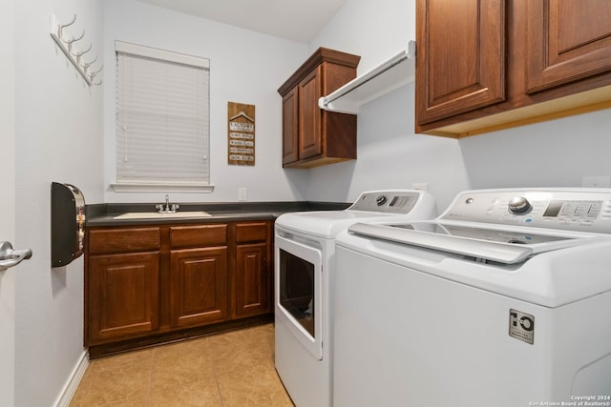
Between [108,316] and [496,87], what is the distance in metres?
2.45

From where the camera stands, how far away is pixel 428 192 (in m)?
1.67

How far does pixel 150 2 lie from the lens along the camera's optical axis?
2.45m

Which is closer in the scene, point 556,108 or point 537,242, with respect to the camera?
point 537,242

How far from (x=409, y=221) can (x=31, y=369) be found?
5.37 ft

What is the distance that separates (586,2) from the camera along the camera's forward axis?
2.64 feet

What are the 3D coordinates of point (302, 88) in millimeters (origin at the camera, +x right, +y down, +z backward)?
(-29, -997, -2504)

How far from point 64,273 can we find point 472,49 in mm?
2167

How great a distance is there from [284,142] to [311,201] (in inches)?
26.4

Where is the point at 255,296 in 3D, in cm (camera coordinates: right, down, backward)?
(-40, 75, -234)

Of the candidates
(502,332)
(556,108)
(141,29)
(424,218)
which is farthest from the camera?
(141,29)

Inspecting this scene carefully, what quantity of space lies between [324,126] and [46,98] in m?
1.61

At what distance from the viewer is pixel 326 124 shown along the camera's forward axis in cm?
223

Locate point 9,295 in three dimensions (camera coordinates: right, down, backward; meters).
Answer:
(-0.75, 0.24, -0.74)

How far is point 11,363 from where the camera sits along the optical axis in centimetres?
74

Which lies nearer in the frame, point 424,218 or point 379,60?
point 424,218

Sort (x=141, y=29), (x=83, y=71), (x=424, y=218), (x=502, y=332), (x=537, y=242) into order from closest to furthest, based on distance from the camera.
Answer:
1. (x=502, y=332)
2. (x=537, y=242)
3. (x=424, y=218)
4. (x=83, y=71)
5. (x=141, y=29)

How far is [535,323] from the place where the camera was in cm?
52

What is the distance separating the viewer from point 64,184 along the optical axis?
1444 millimetres

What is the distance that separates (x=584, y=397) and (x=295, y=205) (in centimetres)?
263

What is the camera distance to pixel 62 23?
151 cm

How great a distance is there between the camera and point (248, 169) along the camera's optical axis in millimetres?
2895

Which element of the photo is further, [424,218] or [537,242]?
[424,218]
